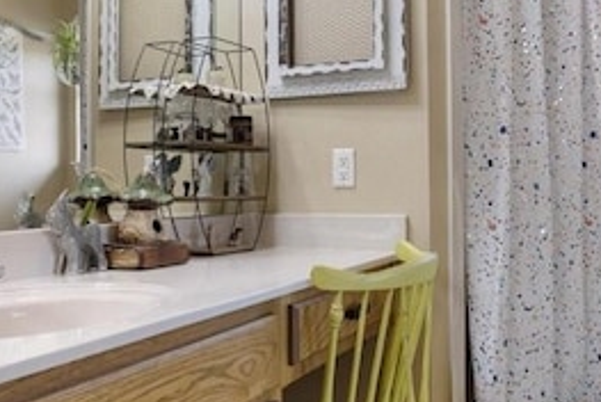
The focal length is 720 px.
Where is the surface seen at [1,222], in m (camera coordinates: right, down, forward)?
(-0.61, 0.04, 1.48)

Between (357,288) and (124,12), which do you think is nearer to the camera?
(357,288)

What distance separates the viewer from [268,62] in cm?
226

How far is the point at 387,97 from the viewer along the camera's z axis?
2117mm

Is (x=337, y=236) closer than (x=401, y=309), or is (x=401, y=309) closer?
(x=401, y=309)

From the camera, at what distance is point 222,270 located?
1.62 meters

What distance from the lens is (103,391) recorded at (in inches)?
34.8

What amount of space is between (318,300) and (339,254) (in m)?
0.47

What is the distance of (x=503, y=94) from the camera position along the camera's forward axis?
85.5 inches

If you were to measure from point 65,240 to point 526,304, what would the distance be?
138cm

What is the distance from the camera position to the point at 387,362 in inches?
61.4

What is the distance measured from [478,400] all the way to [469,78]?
960 mm

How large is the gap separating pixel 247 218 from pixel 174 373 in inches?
47.9

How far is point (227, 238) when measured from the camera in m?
2.15

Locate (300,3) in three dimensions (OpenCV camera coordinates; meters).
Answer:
(0.00, -0.60, 2.22)

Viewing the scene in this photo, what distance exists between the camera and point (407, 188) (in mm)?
2090

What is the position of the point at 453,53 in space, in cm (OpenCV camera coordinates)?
(44, -43, 209)

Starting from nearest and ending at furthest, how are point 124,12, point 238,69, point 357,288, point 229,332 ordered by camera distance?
point 229,332 → point 357,288 → point 124,12 → point 238,69

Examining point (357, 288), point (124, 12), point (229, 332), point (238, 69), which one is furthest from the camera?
point (238, 69)

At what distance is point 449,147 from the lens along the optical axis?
2.09 metres

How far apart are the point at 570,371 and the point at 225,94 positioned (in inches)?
53.9

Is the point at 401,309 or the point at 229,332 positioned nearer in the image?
the point at 229,332

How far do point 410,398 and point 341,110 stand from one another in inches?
36.7
